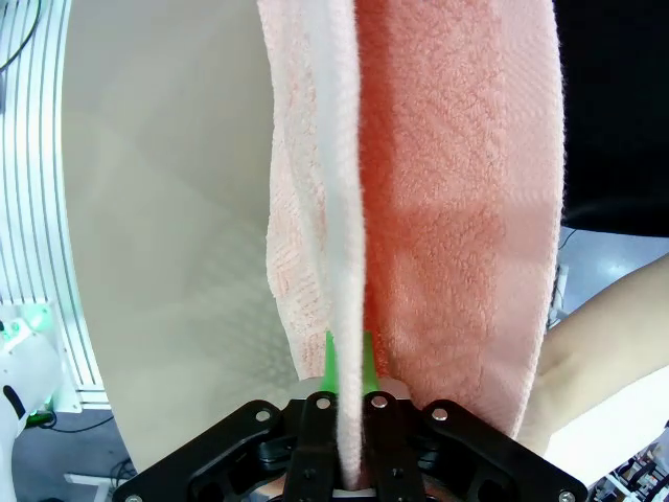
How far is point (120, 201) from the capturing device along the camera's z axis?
434mm

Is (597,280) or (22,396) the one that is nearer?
(22,396)

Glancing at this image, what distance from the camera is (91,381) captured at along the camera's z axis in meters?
0.616

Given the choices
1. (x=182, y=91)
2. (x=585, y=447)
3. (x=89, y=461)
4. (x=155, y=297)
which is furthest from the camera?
(x=89, y=461)

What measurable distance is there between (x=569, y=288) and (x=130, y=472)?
2609mm

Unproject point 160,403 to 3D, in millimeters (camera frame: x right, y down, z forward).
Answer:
(-270, 224, 513)

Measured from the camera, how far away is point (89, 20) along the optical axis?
35.8cm

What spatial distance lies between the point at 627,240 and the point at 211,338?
255.8 cm

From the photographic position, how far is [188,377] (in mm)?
513

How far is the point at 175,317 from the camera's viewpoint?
48.8cm

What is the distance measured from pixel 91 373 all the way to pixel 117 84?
1.771 ft

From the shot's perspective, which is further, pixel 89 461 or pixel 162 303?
pixel 89 461

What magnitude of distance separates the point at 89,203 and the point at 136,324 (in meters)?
0.179

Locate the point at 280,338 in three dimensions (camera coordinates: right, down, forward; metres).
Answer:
(-0.079, 0.115, 0.532)

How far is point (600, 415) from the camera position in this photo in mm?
819

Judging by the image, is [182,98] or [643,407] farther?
[643,407]

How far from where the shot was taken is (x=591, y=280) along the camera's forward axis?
1.953 m

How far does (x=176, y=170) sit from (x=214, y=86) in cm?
11.8

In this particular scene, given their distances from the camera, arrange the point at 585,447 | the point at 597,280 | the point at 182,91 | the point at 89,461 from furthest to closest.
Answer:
the point at 597,280 > the point at 89,461 > the point at 585,447 > the point at 182,91

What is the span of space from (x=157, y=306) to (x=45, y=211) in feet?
1.021

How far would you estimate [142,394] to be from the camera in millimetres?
503

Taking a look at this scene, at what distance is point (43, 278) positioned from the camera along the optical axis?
55.0 centimetres

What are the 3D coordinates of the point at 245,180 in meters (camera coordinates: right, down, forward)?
(-0.115, -0.098, 0.467)
